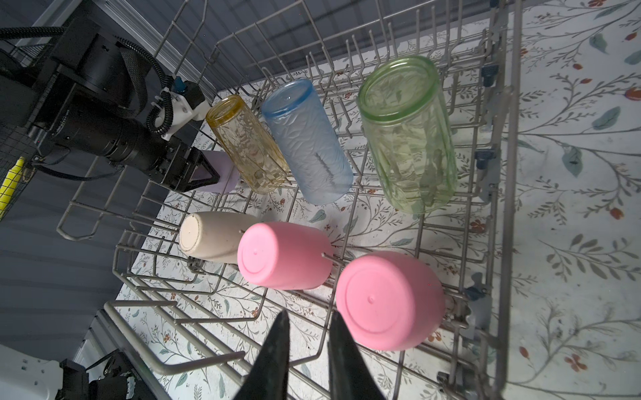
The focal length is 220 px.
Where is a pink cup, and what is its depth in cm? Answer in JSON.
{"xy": [281, 249], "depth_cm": 21.9}
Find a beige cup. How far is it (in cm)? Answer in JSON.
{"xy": [210, 236], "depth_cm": 29.2}
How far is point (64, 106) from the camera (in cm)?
22.3
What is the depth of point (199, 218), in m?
0.292
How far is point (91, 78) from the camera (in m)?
0.229
